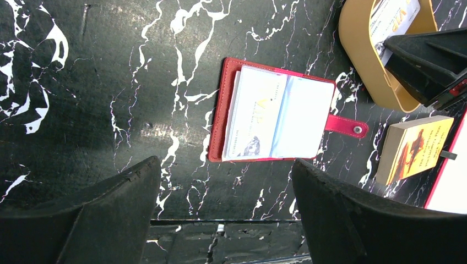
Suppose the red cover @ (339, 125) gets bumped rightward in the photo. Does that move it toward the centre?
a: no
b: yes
a
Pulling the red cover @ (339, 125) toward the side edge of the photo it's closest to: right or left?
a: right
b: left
a
